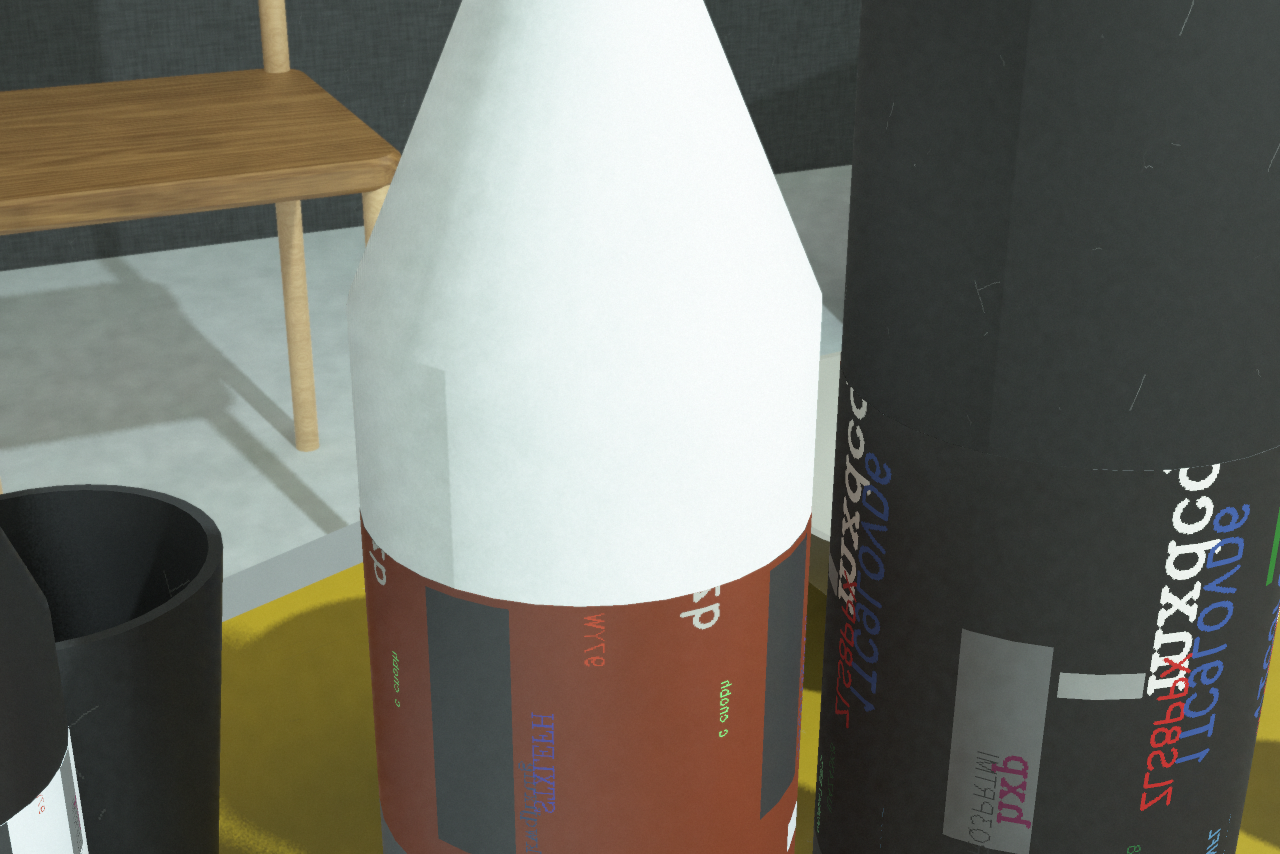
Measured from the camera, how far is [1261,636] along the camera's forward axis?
32.1cm

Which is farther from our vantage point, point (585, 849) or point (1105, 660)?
point (1105, 660)

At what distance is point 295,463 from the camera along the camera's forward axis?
2064mm

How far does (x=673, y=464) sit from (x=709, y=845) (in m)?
0.071

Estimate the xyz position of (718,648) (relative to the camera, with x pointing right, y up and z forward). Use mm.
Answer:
(12, -34, 269)

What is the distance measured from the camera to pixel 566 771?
10.67 inches

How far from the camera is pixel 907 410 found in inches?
12.04

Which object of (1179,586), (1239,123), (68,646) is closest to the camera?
(1239,123)

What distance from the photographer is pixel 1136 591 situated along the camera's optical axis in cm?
30.1

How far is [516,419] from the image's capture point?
0.811 ft

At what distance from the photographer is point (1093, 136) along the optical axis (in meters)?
0.269

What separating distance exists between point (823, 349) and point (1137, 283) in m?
2.138

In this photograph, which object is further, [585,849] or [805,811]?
[805,811]

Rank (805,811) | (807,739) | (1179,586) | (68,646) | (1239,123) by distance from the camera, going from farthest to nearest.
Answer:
(807,739), (805,811), (68,646), (1179,586), (1239,123)

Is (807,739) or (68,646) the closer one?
(68,646)

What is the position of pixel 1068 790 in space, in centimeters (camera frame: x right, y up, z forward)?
(7.9, -6.7, 31.8)

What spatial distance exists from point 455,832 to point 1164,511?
131 mm

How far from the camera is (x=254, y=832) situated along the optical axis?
17.66 inches

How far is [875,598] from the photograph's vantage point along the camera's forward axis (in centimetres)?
32.6

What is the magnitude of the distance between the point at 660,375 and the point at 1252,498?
0.119 m

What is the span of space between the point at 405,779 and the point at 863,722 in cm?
9.6

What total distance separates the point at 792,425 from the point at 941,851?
4.35 inches

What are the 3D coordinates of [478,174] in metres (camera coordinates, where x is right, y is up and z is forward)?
(-0.023, 0.036, 0.247)
